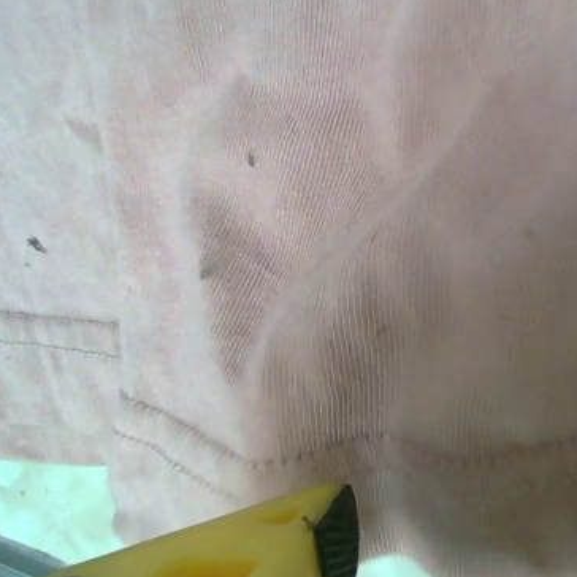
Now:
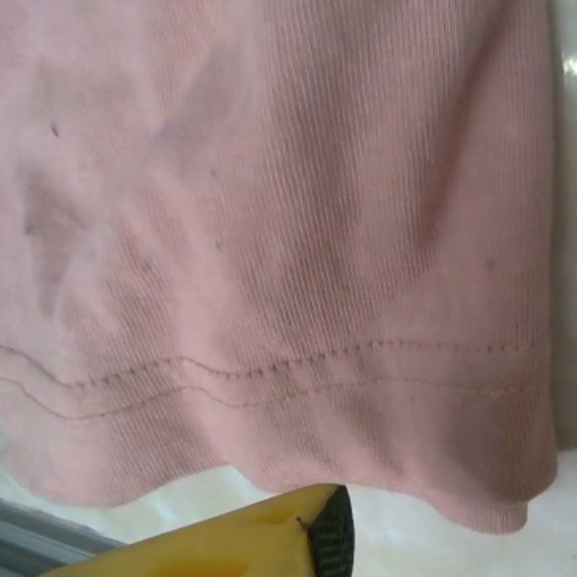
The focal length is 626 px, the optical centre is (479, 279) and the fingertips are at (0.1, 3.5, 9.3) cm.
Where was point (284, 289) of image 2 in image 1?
[561, 370]
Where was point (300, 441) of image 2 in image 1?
[512, 537]
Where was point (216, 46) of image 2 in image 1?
[499, 79]
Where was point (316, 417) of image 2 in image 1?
[540, 512]
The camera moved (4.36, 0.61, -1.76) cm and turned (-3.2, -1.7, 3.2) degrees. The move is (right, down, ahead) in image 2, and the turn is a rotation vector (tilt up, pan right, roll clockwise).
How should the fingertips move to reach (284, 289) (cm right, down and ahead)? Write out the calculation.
Match in image 1: (561, 370)
Lens distortion: small
Without the rotation = (561, 370) rotated by (3.2, 1.7, -3.2) degrees = (583, 330)
Shift in x = 583 - 284 = 299 px
Pixels from centre = 583 - 479 = 104 px
Depth = (focal length * move right - pixels from centre * move ahead) / shift = (626 * 4.36 - 104 * (-1.76)) / 299 = (2729.36 - (-183.04)) / 299 = 2912.4 / 299 = 9.7 cm
Right of the camera = (x - centre x) * depth / focal length = (284 - 479) * 9.7 / 626 = -3.0 cm
Down from the camera = (y - centre y) * depth / focal length = (289 - 279) * 9.7 / 626 = 0.2 cm
From the fingertips = (right, down, depth) - fingertips = (-3.0, 0.2, 9.7) - (0.1, 3.5, 9.3) = (-3.1, -3.3, 0.4) cm
Between the fingers? no
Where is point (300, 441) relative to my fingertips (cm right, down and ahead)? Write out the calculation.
Match in image 1: (512, 537)
Lens distortion: small
Without the rotation = (512, 537) rotated by (3.2, 1.7, -3.2) degrees = (543, 495)
Shift in x = 543 - 300 = 243 px
Pixels from centre = 543 - 479 = 64 px
Depth = (focal length * move right - pixels from centre * move ahead) / shift = (626 * 4.36 - 64 * (-1.76)) / 243 = (2729.36 - (-112.64)) / 243 = 2842 / 243 = 11.7 cm
Right of the camera = (x - centre x) * depth / focal length = (300 - 479) * 11.7 / 626 = -3.3 cm
Down from the camera = (y - centre y) * depth / focal length = (441 - 279) * 11.7 / 626 = 3.0 cm
From the fingertips = (right, down, depth) - fingertips = (-3.3, 3.0, 11.7) - (0.1, 3.5, 9.3) = (-3.4, -0.5, 2.4) cm
Between the fingers? no
